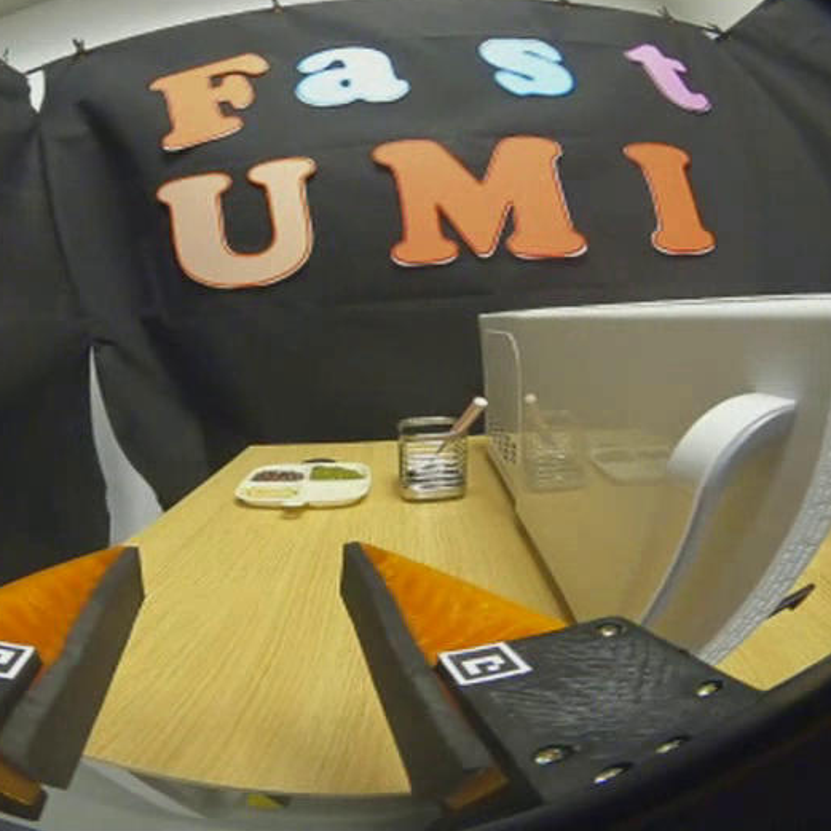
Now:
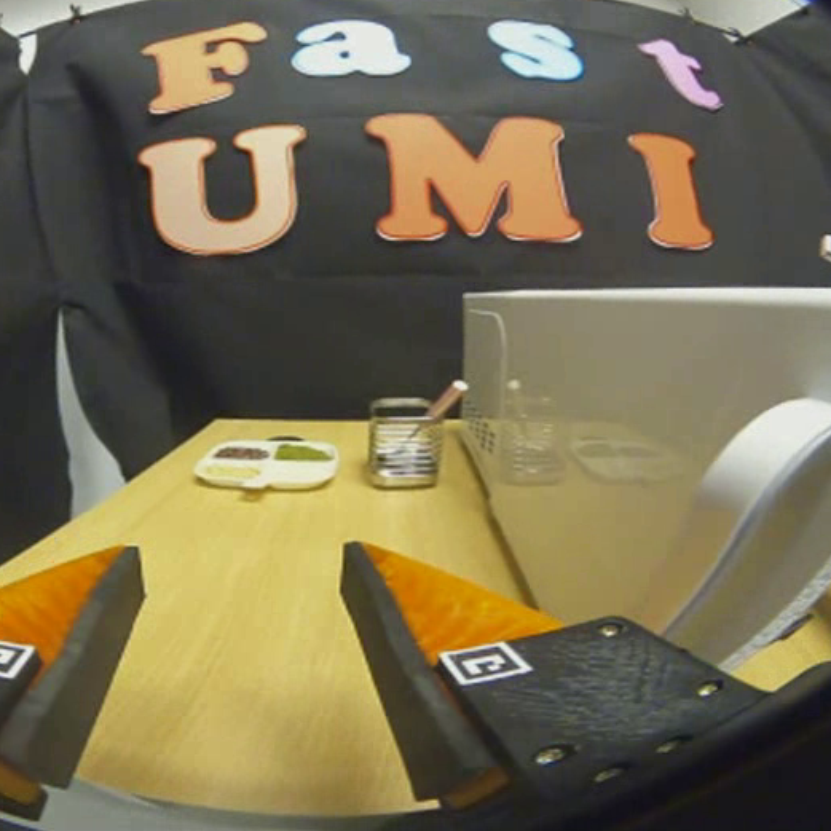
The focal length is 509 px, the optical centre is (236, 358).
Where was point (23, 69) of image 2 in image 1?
[34, 107]
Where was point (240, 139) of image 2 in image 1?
[253, 173]
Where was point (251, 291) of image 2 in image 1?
[276, 321]
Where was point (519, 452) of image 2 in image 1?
[540, 461]
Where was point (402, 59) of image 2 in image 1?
[401, 85]
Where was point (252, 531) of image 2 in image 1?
[294, 548]
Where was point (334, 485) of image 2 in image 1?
[368, 501]
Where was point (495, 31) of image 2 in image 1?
[486, 50]
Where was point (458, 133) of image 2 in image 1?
[461, 156]
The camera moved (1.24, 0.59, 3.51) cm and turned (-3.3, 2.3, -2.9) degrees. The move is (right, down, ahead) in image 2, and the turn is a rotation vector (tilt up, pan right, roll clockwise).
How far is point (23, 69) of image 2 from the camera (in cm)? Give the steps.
Same point in image 1: (34, 107)
Lens distortion: too large to triangulate
Estimated depth ≈ 102.5 cm
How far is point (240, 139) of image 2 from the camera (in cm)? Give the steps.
Same point in image 1: (253, 173)
Lens distortion: too large to triangulate
Estimated depth ≈ 91.3 cm
